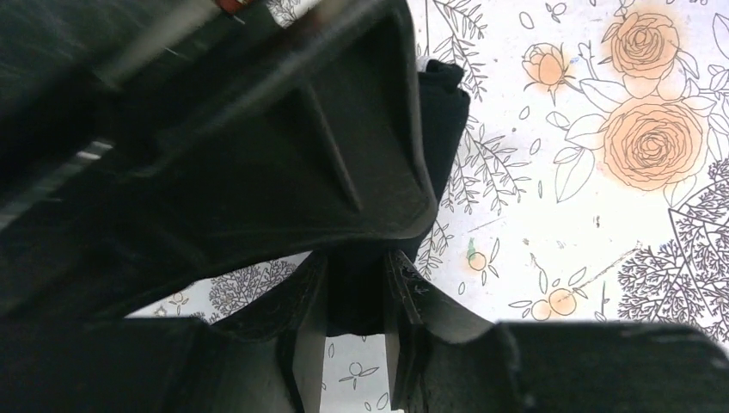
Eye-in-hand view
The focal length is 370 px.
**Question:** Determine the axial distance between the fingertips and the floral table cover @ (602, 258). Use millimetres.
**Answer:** 7 millimetres

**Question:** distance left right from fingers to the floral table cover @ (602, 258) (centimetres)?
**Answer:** right by 10.7 centimetres

